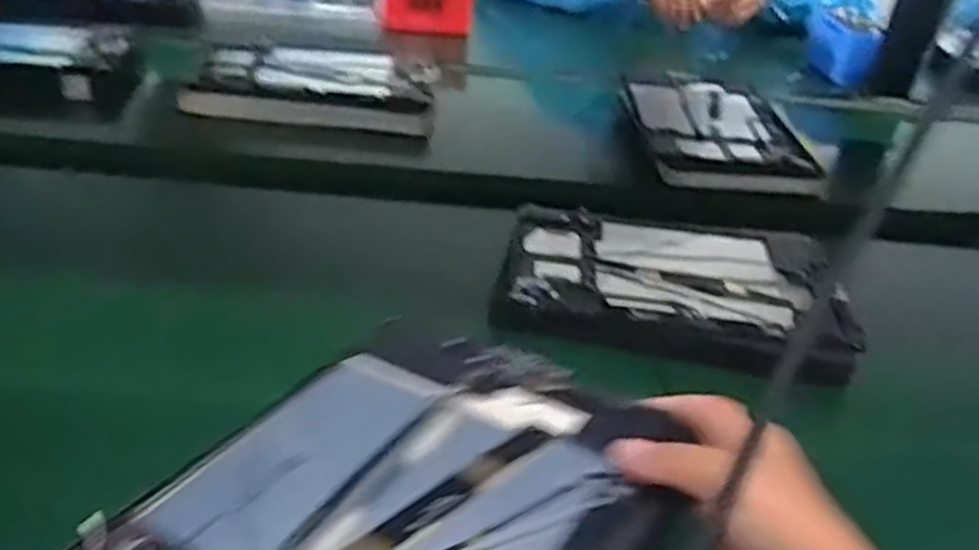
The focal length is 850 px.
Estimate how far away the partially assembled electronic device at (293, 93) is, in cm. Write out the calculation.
Edges: (182, 85), (434, 111)
True span ≈ 26.4 cm
Span in pixels = √((434 - 182)² + (111 - 85)²) = 253 px
Distance = focal length × true span / span in pixels = 850 × 26.4 / 253 = 88.7 cm
